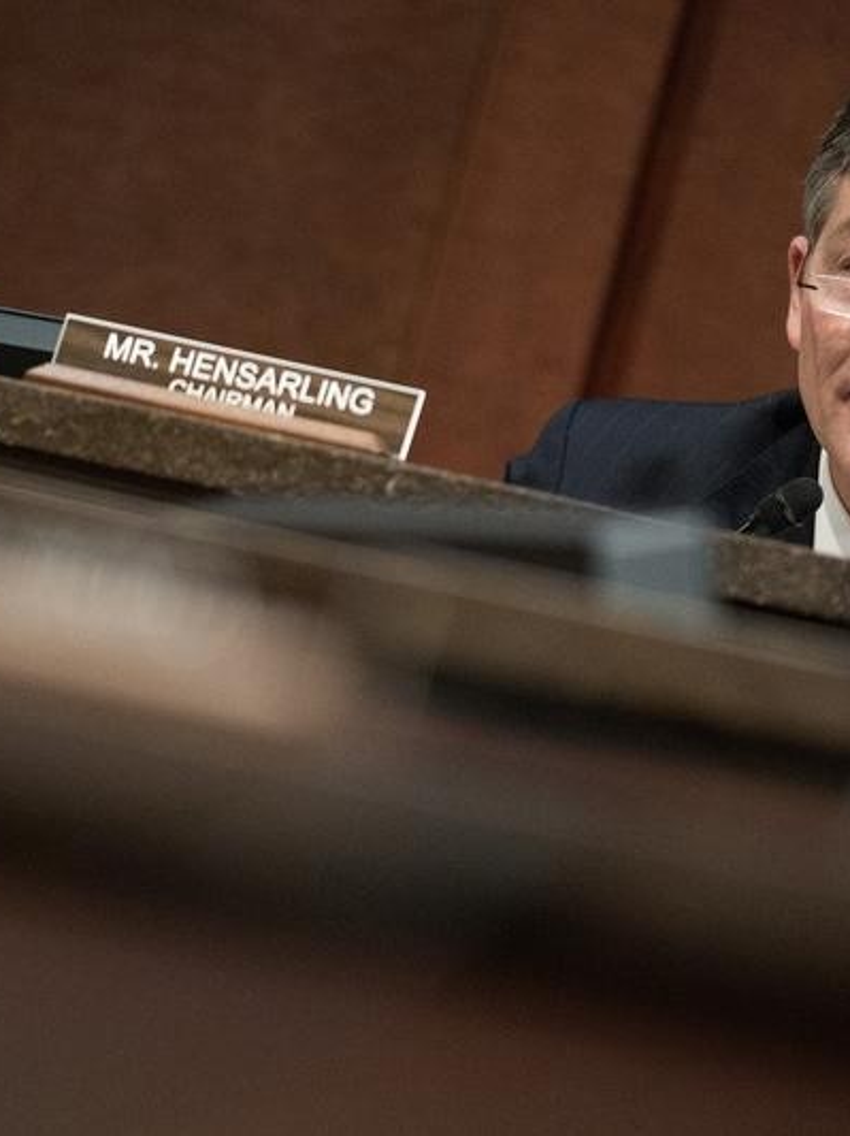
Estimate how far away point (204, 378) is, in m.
4.15
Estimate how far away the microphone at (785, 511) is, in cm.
419.2
